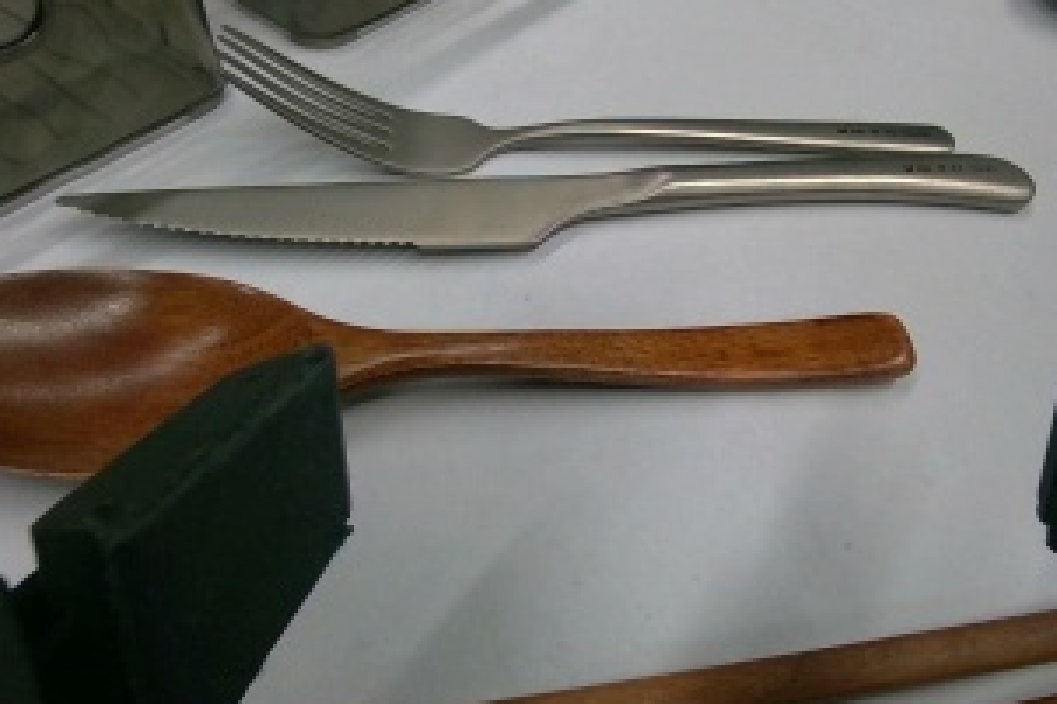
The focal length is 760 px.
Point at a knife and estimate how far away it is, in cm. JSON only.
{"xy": [460, 215], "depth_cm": 16.9}
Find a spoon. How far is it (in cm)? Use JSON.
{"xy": [47, 362], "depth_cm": 12.0}
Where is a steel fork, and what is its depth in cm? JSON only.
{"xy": [421, 145], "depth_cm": 18.4}
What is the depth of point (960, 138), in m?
0.223
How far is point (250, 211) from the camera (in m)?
0.159
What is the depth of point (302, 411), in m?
0.076
